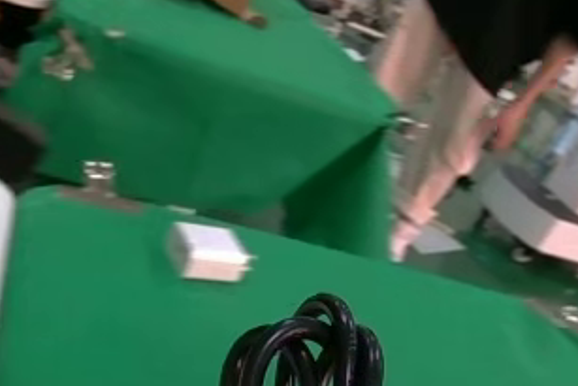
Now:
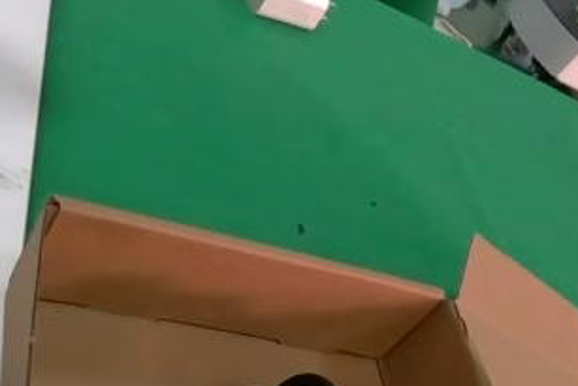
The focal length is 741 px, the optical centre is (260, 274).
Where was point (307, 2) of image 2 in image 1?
[226, 261]
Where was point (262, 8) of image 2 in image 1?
[186, 273]
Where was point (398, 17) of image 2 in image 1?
[320, 253]
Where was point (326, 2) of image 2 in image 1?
[245, 257]
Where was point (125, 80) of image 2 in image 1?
[58, 361]
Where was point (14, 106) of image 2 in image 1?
out of view
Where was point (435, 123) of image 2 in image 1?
hidden
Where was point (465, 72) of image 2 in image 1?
[390, 291]
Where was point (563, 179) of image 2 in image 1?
[493, 376]
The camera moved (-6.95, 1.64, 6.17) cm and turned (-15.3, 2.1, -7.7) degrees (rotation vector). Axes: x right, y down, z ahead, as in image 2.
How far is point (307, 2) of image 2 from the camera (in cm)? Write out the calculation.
Match in image 1: (226, 261)
Lens distortion: small
Corrected for the turn = (226, 261) rotated by (15.3, -2.1, 7.7) degrees = (213, 51)
Disparity in x = 213 - 307 = -94 px
Pixels from centre = 213 - 260 = -47 px
Depth = (focal length * move right - pixels from centre * move ahead) / disparity = (741 * (-6.95) - (-47) * 6.17) / (-94) = (-5149.95 - (-289.99)) / (-94) = -4859.96 / (-94) = 51.7 cm
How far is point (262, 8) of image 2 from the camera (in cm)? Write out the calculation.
Match in image 1: (186, 273)
Lens distortion: small
Corrected for the turn = (186, 273) rotated by (15.3, -2.1, 7.7) degrees = (170, 58)
Disparity in x = 170 - 262 = -92 px
Pixels from centre = 170 - 260 = -90 px
Depth = (focal length * move right - pixels from centre * move ahead) / disparity = (741 * (-6.95) - (-90) * 6.17) / (-92) = (-5149.95 - (-555.3)) / (-92) = -4594.65 / (-92) = 49.9 cm
